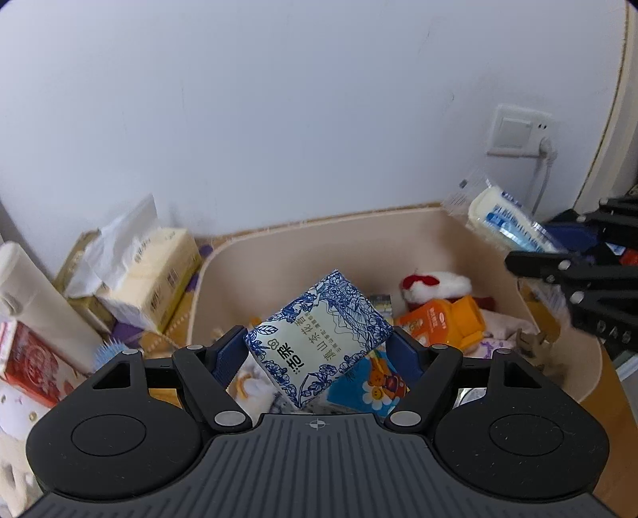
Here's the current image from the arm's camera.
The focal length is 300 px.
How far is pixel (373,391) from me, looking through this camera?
16.6 centimetres

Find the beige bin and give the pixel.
(359,238)

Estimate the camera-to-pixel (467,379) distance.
8.7 centimetres

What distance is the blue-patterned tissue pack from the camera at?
12.8 centimetres

